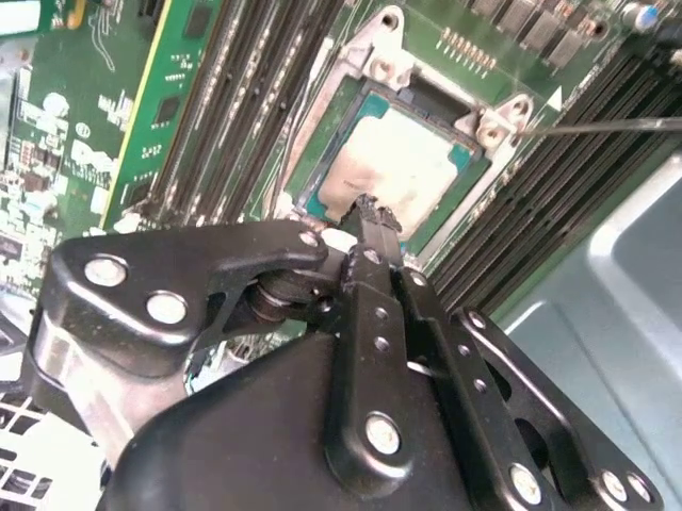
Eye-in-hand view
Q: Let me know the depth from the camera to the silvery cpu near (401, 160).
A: approx. 15.6 cm
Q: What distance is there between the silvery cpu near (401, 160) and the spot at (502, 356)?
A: approx. 8.0 cm
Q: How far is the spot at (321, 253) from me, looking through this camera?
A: approx. 10.9 cm
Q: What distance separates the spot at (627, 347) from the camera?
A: approx. 14.7 cm
